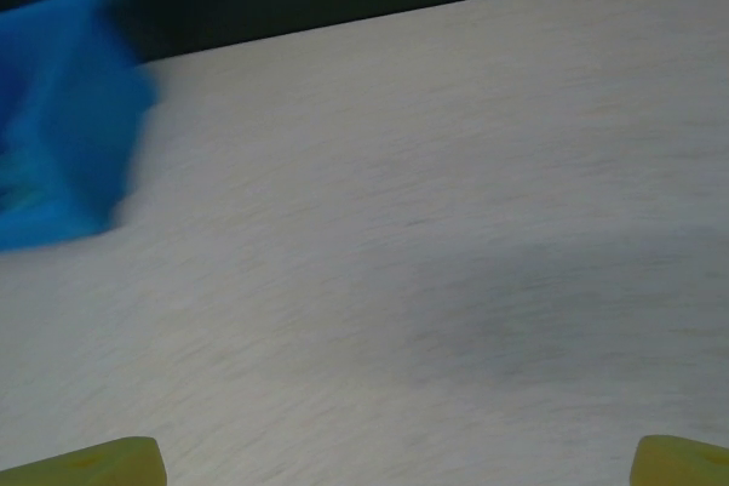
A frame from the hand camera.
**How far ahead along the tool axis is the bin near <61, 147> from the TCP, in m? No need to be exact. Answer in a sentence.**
The forward offset of the bin near <61, 147> from the gripper's fingertips along the gripper's pointing direction is 0.34 meters.

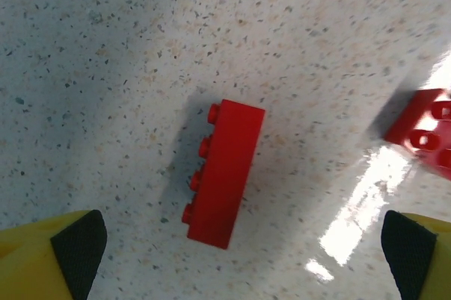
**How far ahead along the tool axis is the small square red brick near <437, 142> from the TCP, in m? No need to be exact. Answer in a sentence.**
The forward offset of the small square red brick near <437, 142> from the gripper's fingertips along the gripper's pointing direction is 0.04 meters.

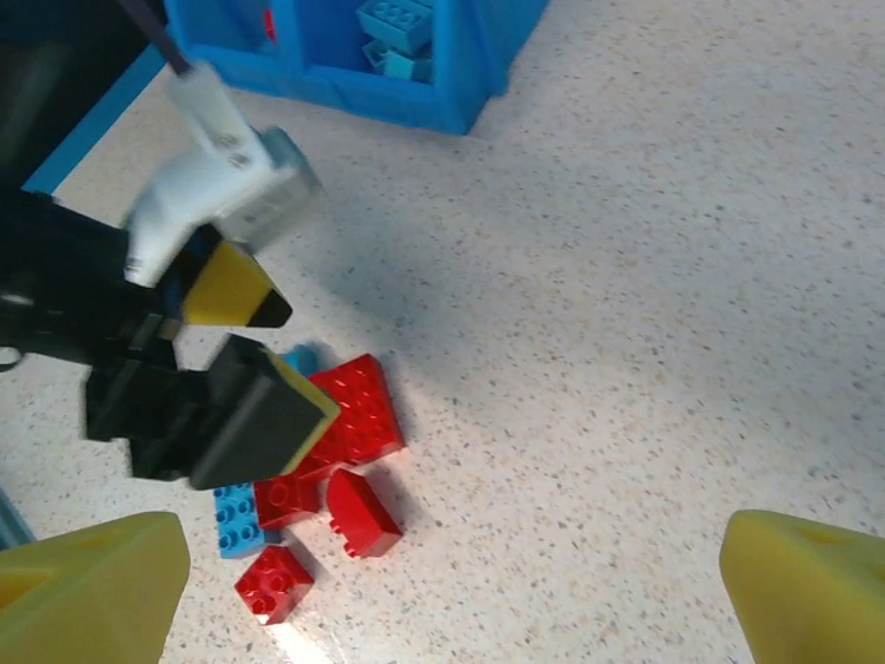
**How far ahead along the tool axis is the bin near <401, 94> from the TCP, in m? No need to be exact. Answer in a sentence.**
The forward offset of the bin near <401, 94> from the gripper's fingertips along the gripper's pointing direction is 0.36 meters.

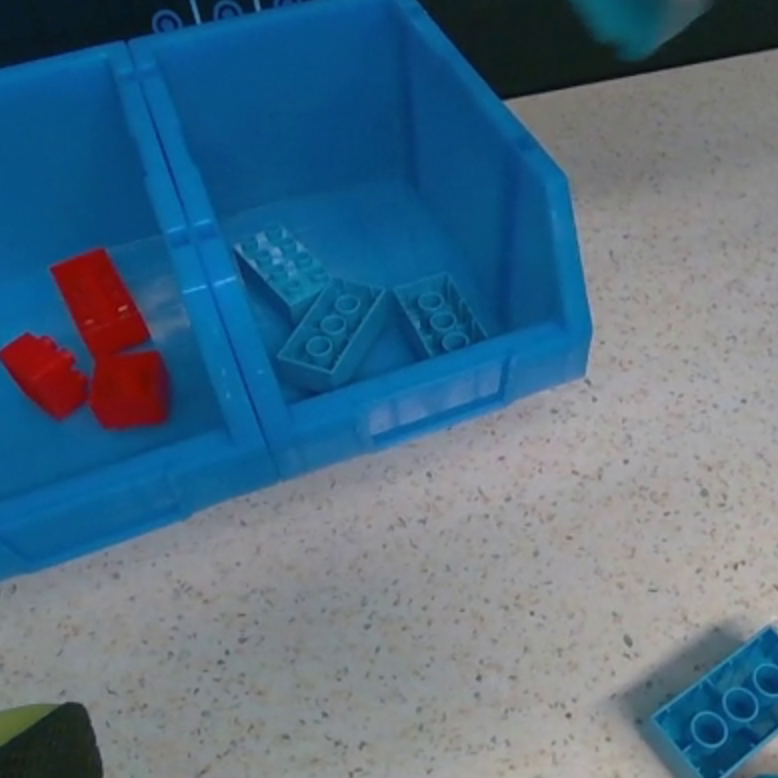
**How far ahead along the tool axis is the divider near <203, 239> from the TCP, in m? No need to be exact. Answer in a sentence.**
The forward offset of the divider near <203, 239> from the gripper's fingertips along the gripper's pointing direction is 0.25 meters.

